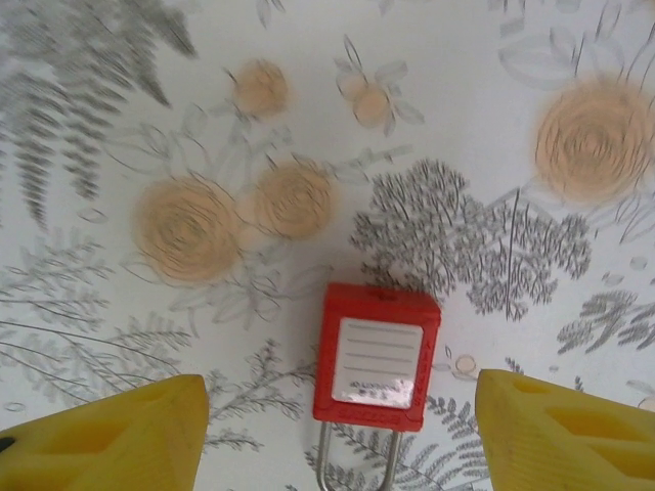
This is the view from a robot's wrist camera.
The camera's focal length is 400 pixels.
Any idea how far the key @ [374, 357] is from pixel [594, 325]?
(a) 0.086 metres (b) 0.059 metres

a

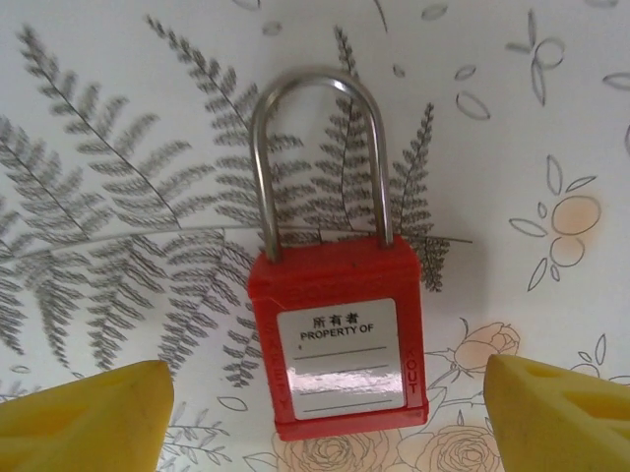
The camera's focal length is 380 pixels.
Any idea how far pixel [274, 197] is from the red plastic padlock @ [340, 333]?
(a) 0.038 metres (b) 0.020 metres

a

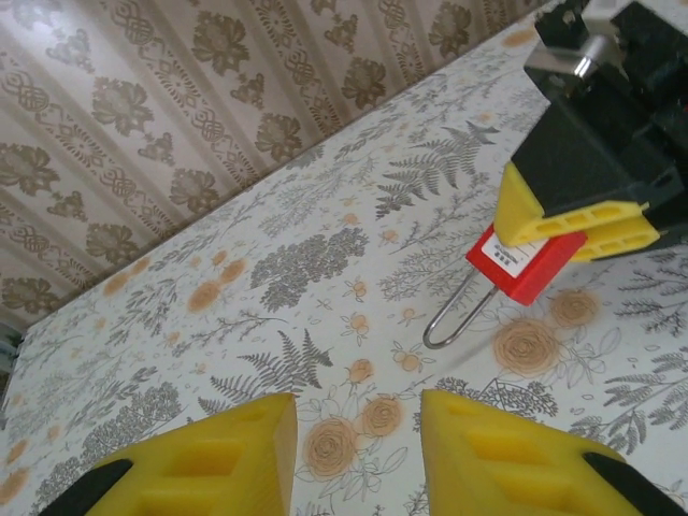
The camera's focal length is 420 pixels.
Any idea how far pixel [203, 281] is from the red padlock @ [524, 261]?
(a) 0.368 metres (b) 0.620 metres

a

